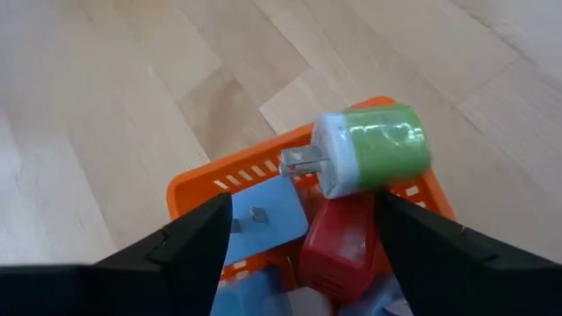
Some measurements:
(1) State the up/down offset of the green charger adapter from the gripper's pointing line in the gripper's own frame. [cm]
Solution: up: 2.5 centimetres
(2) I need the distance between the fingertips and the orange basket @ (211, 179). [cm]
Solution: around 4.8 centimetres
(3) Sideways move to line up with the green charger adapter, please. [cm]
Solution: right: 2.2 centimetres
